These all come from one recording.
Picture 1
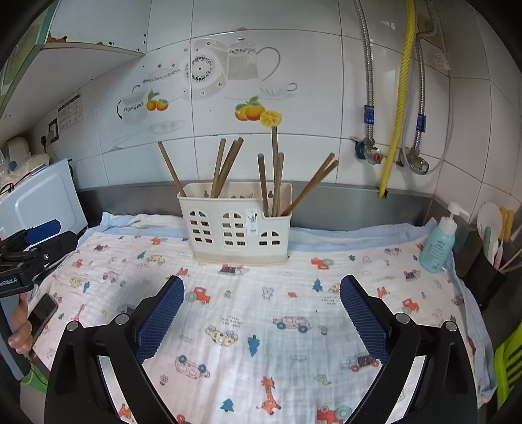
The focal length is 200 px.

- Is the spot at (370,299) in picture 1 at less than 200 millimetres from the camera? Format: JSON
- {"result": true}
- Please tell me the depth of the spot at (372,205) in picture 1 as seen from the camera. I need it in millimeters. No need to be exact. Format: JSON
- {"result_mm": 436}
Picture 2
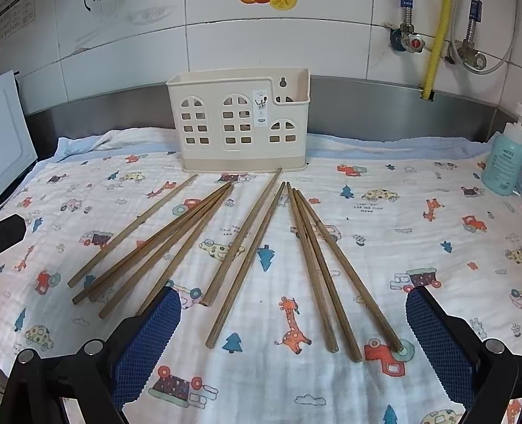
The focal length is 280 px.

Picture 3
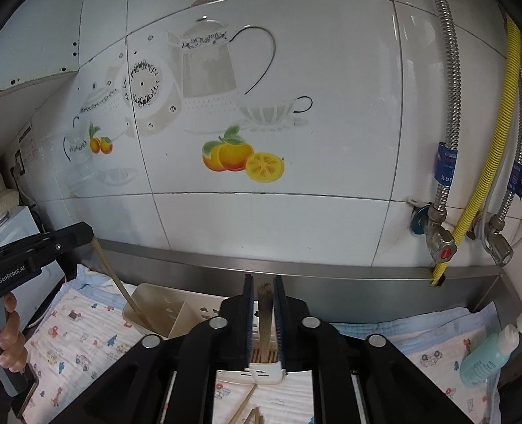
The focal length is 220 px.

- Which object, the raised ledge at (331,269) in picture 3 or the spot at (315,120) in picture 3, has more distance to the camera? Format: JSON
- {"result": "raised ledge at (331,269) in picture 3"}
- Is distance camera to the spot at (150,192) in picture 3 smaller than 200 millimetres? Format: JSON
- {"result": false}
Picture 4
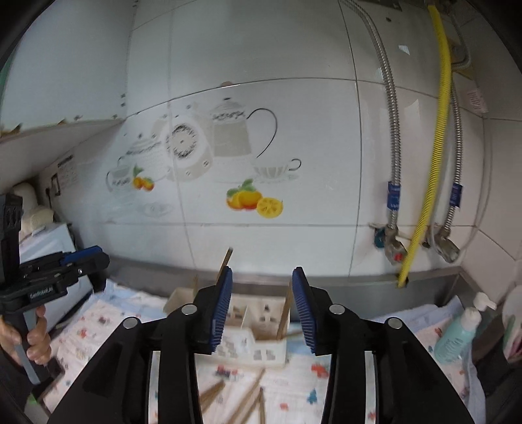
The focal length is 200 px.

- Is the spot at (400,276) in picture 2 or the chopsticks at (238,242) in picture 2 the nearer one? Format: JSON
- {"result": "spot at (400,276) in picture 2"}
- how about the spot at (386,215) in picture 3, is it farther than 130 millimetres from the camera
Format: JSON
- {"result": true}
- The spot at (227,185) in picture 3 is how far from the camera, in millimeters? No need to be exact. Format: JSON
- {"result_mm": 270}
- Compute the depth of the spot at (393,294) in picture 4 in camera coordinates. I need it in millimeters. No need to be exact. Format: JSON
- {"result_mm": 336}
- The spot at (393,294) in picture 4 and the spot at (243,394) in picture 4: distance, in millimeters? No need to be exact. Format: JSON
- {"result_mm": 351}
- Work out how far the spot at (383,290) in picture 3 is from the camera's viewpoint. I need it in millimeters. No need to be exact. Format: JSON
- {"result_mm": 272}
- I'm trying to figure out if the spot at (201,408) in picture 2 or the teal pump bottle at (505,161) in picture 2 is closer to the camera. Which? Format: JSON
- {"result": "spot at (201,408) in picture 2"}
